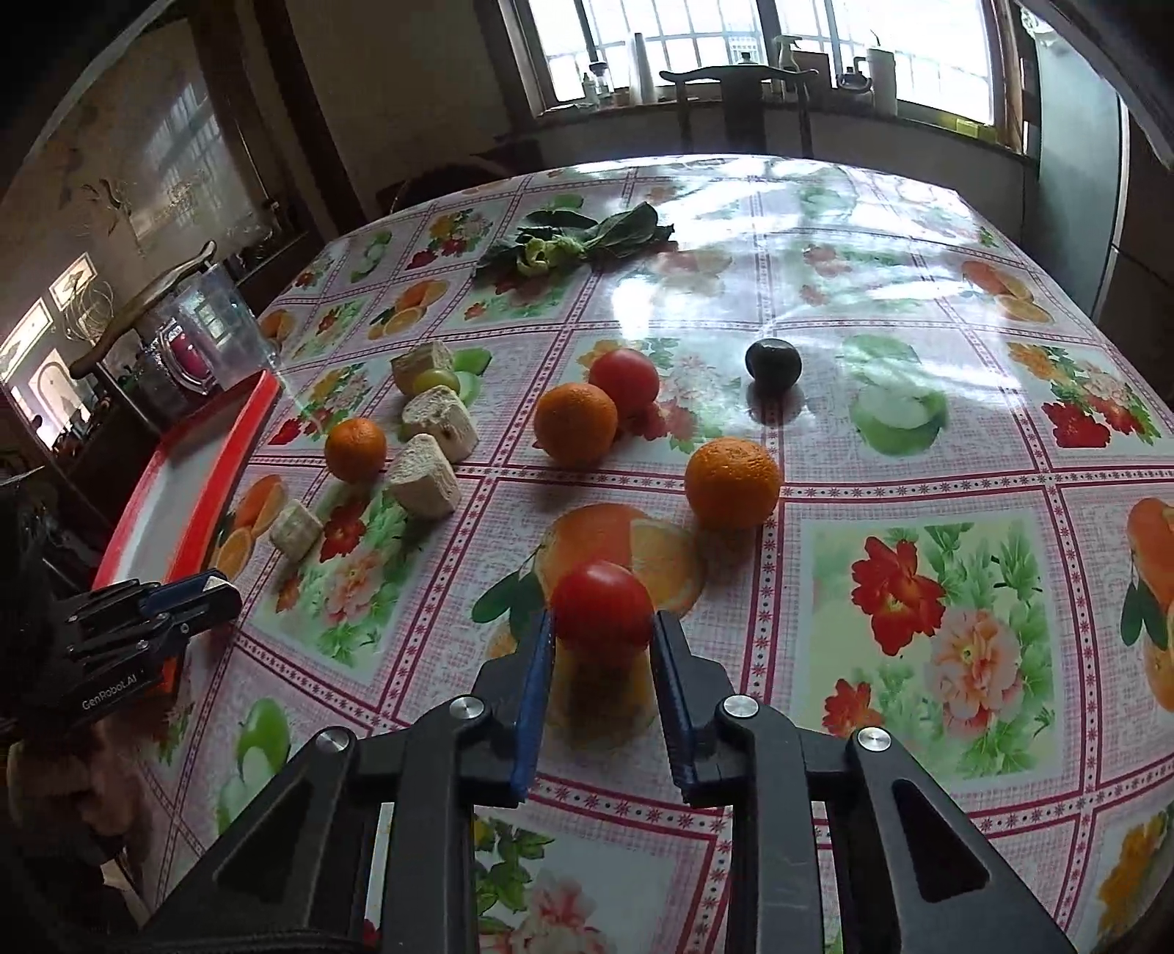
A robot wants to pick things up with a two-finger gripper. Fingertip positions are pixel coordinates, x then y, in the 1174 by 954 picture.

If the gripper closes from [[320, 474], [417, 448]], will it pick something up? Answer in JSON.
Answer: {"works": false, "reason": "blocked"}

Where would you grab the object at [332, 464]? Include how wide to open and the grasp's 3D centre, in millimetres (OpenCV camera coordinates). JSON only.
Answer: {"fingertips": [[348, 513], [379, 420]], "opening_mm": 72, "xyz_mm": [-130, -24, 226]}

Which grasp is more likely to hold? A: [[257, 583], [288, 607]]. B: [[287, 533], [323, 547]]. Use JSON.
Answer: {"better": "B", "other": "misses"}

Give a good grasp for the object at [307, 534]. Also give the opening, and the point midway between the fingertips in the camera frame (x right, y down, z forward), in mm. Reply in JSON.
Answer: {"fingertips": [[299, 575], [307, 505]], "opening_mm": 49, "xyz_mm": [-158, 17, 204]}

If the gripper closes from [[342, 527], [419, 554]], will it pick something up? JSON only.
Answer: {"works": false, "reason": "misses"}

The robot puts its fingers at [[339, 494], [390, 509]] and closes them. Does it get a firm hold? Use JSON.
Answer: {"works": false, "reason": "misses"}

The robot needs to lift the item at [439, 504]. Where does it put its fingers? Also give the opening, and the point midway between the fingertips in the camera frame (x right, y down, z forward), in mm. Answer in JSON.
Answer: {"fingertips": [[387, 506], [486, 485]], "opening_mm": 54, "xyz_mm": [-75, -4, 197]}

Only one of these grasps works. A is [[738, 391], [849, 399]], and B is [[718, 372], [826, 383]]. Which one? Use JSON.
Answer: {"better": "B", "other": "slips"}

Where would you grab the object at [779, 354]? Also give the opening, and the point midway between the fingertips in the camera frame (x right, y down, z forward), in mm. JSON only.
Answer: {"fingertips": [[712, 391], [825, 361]], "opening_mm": 65, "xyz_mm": [85, -64, 203]}

